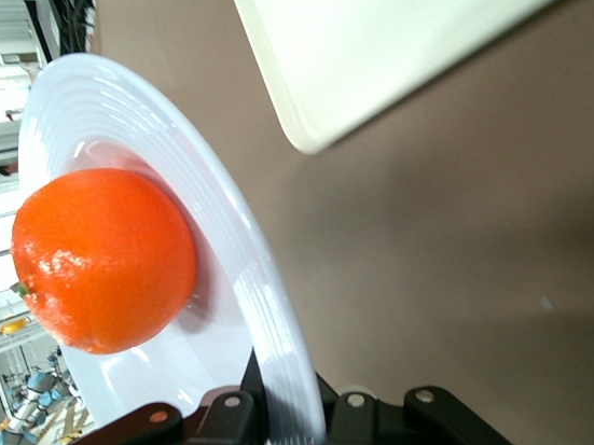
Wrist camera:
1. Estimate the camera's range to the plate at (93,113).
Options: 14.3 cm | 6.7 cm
14.3 cm
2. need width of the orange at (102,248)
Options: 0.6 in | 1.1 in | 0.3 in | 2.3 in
2.3 in
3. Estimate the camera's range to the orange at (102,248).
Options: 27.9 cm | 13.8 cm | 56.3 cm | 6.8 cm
13.8 cm
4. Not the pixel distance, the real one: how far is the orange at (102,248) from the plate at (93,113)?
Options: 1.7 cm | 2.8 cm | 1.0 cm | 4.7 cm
4.7 cm
